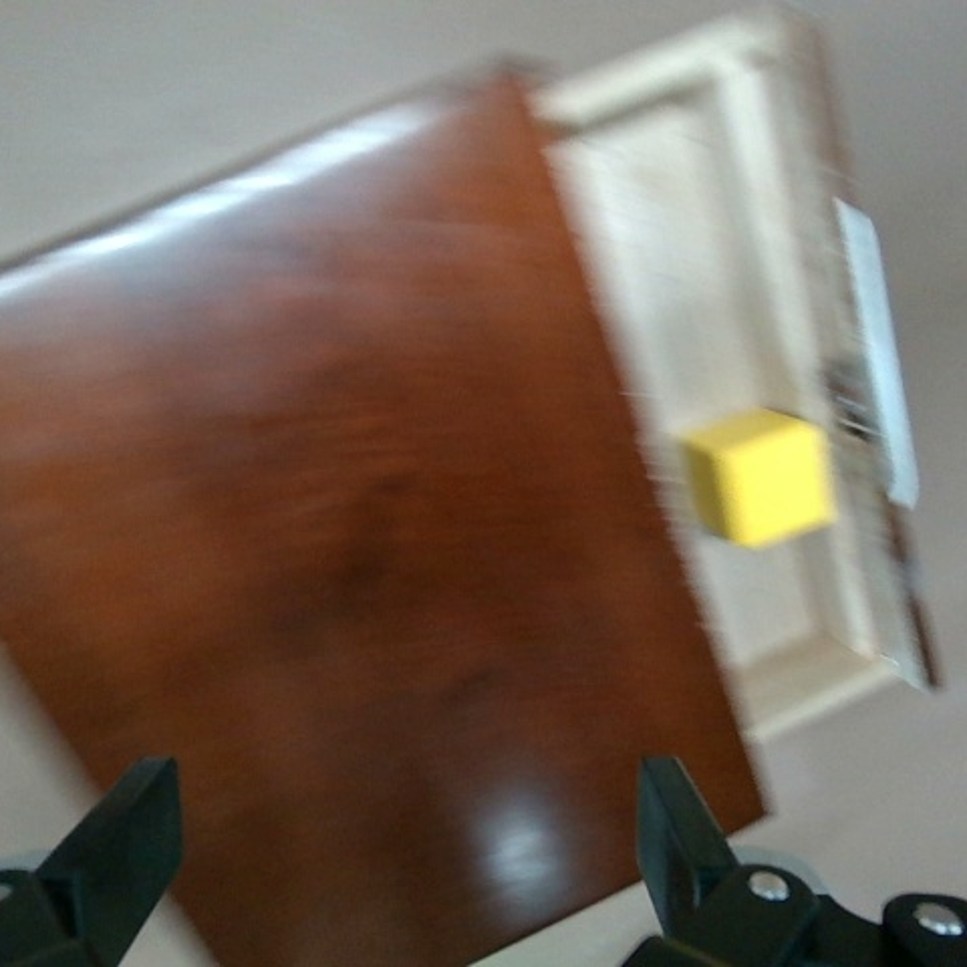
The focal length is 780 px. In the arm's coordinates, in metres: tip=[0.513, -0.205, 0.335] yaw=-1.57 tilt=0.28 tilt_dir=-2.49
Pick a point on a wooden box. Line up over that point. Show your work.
Wooden box: at (295, 546)
Where the gripper would land: (367, 550)
Offset right in the picture ≈ -0.026 m
Offset up in the picture ≈ 0.004 m
Picture right, in the arm's axes = (cos(yaw), sin(yaw)) = (cos(-1.57), sin(-1.57)) = (0.001, -1.000)
Picture up, in the arm's axes = (-sin(yaw), cos(yaw)) = (1.000, 0.001)
Move = offset right · picture right + offset up · picture up = -0.026 · (0.001, -1.000) + 0.004 · (1.000, 0.001) = (0.004, 0.026) m
New position = tip + move = (0.513, -0.205) + (0.004, 0.026) = (0.517, -0.179) m
Distance to move = √(0.004² + 0.026²) = 0.026 m
Lined up before moving (within 0.02 m)? 0.026 ≥ 0.02, so no
